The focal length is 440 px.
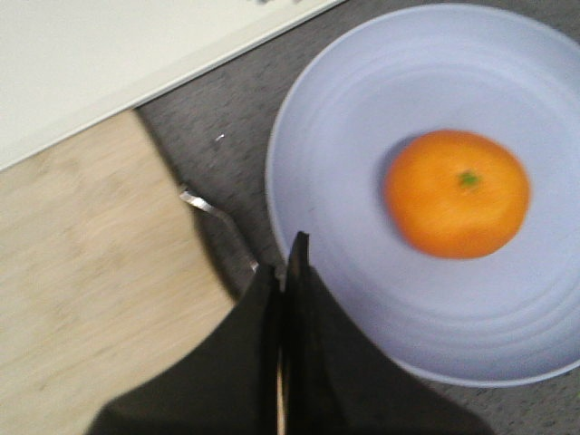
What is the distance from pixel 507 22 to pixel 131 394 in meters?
0.294

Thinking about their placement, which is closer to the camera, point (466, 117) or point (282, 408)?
point (282, 408)

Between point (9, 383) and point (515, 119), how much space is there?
0.346 meters

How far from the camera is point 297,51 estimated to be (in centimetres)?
30.5

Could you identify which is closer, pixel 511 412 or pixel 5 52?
pixel 511 412

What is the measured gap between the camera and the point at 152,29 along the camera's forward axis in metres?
0.305

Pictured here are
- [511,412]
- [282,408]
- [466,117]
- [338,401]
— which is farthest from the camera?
[466,117]

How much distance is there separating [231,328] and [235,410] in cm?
2.8

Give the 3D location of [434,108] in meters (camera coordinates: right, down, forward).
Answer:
(0.094, -0.058, 0.291)

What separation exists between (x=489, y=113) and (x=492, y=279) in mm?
106

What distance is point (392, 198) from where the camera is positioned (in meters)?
0.237

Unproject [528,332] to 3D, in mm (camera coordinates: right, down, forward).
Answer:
(132, 75, 249)

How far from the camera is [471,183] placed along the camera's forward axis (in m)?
0.220

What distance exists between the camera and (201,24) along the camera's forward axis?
0.305 m

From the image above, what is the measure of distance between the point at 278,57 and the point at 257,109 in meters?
0.039

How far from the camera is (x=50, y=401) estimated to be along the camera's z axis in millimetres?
254

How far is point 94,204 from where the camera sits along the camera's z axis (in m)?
0.272

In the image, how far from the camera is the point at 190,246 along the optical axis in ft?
0.876

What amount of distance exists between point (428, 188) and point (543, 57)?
0.131m

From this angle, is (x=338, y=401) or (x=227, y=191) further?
(x=227, y=191)

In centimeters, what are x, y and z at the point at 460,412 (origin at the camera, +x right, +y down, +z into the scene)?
(2.3, 2.9, 6.1)

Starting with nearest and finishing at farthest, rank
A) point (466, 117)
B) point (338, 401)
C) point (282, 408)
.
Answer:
point (338, 401), point (282, 408), point (466, 117)

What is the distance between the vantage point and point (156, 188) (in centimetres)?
27.2
